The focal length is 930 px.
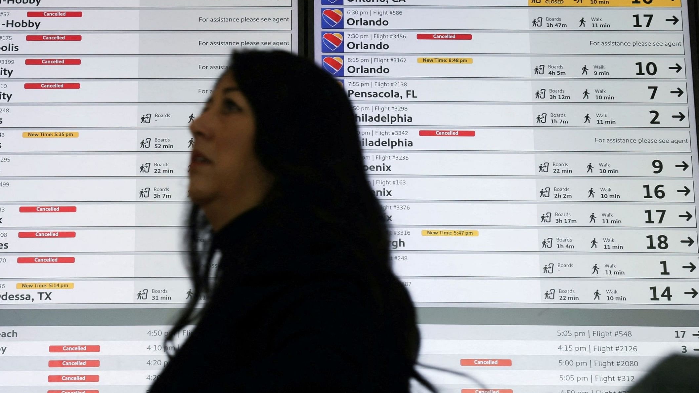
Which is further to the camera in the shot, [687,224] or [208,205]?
[687,224]

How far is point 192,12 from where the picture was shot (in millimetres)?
2427

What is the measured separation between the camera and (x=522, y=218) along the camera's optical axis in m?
2.39

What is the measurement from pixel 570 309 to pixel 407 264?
0.42m

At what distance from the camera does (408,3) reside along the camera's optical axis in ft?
8.19

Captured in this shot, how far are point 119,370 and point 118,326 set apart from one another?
105mm

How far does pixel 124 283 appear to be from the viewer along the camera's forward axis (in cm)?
227

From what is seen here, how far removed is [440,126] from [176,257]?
0.75 m

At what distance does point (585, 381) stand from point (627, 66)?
0.82 meters

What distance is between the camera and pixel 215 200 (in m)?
1.47

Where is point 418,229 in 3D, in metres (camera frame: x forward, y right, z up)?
(2.37, 0.17, -0.08)

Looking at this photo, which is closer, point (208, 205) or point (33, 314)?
point (208, 205)

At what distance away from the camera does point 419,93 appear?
96.1 inches

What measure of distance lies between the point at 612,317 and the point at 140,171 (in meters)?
1.23

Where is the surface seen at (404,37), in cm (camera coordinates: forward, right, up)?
(247, 14, 42)

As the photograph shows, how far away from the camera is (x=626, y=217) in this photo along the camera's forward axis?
2421mm

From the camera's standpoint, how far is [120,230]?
7.51 ft

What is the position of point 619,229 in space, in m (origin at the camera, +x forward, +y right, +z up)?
(2.41, 0.68, -0.08)

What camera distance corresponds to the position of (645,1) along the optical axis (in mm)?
2552

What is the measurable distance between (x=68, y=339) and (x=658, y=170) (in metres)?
1.54
